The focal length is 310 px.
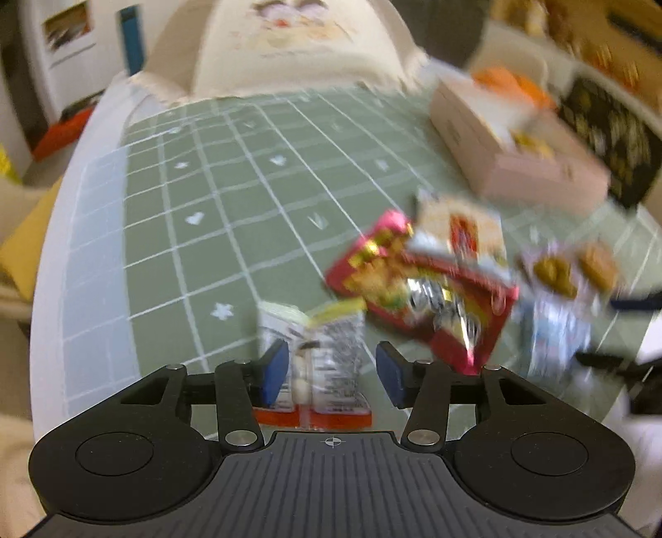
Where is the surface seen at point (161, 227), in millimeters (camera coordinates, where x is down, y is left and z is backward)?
(-42, 153, -246)

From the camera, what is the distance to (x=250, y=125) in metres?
0.36

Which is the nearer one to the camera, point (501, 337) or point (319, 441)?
point (319, 441)

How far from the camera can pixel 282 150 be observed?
322 millimetres

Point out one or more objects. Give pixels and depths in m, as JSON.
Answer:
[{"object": "green checked cloth", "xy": [207, 215], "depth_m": 0.256}]

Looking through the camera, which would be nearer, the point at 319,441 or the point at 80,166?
the point at 319,441

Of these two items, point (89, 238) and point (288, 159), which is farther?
point (288, 159)

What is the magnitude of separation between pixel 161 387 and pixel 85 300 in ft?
0.64

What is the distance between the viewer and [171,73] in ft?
1.58

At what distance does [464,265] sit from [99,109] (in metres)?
0.72

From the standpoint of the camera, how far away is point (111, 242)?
233 millimetres

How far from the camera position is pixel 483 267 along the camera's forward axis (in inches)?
7.65

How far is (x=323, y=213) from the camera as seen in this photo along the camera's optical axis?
0.868ft

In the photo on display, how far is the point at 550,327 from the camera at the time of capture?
19.0cm

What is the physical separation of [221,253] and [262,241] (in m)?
0.03

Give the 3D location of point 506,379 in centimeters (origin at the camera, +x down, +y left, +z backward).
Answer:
(3.2, -5.3, -8.0)

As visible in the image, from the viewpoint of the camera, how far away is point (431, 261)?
0.660 ft

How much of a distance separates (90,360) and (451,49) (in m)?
1.88
